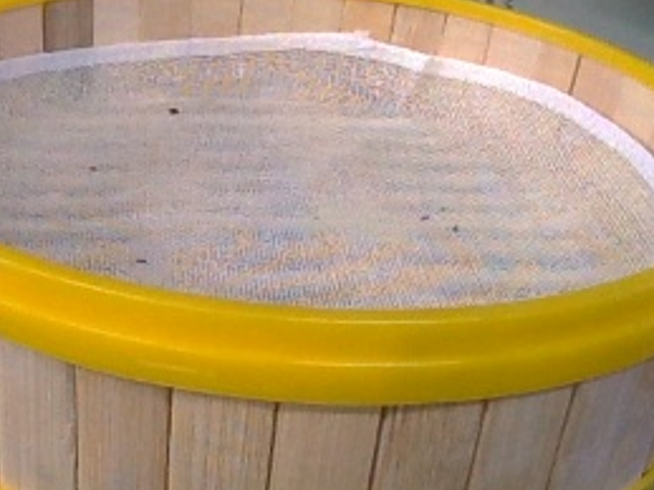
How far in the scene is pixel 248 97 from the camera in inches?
13.68

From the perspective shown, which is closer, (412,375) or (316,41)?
(412,375)

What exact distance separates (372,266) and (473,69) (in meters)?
0.112

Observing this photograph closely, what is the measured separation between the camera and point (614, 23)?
0.611 m

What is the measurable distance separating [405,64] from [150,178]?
10.6 centimetres

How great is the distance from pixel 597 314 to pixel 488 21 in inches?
7.08

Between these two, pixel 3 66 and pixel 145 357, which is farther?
pixel 3 66

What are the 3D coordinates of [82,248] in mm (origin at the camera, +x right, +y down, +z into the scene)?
(-62, 1, 250)

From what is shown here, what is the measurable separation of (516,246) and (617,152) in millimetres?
47

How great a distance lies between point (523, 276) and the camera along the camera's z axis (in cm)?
26.4

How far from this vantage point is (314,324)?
162mm

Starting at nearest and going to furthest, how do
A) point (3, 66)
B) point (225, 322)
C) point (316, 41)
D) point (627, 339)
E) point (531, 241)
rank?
point (225, 322)
point (627, 339)
point (531, 241)
point (3, 66)
point (316, 41)

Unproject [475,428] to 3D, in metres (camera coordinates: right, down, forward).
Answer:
(0.025, 0.031, 0.176)

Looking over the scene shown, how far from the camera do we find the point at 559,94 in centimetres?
32.6

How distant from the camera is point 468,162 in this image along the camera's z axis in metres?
0.323

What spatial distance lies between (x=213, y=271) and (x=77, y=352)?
0.286ft

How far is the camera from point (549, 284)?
26.1cm

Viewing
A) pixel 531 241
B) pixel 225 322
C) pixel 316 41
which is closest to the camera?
pixel 225 322

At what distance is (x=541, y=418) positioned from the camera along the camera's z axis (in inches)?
7.14

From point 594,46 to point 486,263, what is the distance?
0.088m

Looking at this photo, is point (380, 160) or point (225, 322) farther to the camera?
point (380, 160)

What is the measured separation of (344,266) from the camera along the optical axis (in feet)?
0.843

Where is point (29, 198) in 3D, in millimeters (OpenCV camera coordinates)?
(-82, -13, 271)
